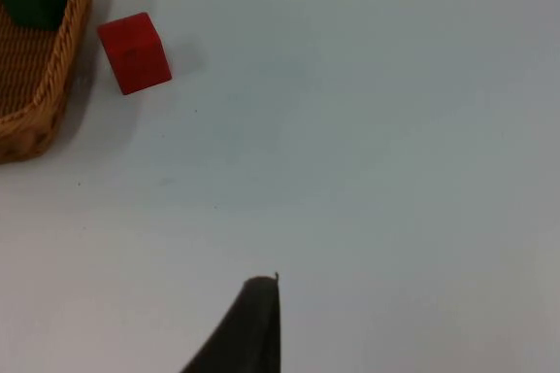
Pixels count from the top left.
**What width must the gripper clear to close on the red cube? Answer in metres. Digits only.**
0.047

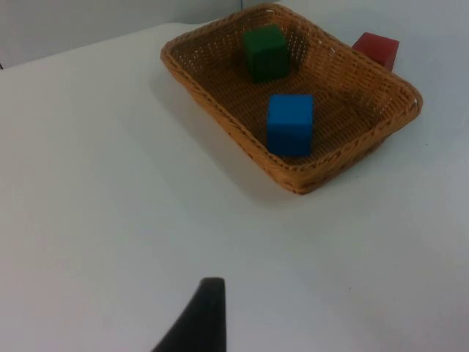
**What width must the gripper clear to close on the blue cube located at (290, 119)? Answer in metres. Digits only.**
0.048

